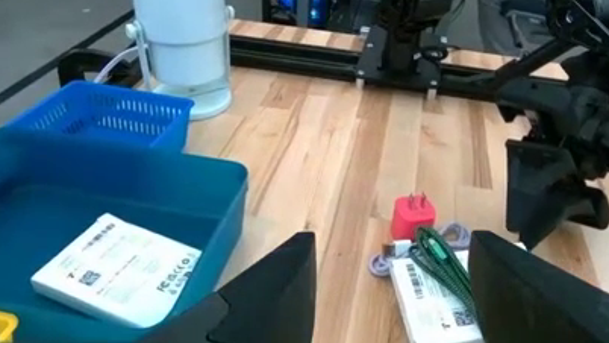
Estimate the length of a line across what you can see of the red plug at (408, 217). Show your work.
True size ≈ 3.9 cm
Edges: (393, 217), (435, 217)
Apparent size = 435 − 393 = 42 px
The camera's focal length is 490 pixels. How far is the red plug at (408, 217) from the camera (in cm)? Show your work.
Depth = focal length × true size / apparent size = 490 × 3.9 / 42 = 45.5 cm
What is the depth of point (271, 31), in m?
0.864
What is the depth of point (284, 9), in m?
2.492
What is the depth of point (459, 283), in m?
0.372
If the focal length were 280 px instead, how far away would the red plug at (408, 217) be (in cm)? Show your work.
Depth = focal length × true size / apparent size = 280 × 3.9 / 42 = 26.0 cm
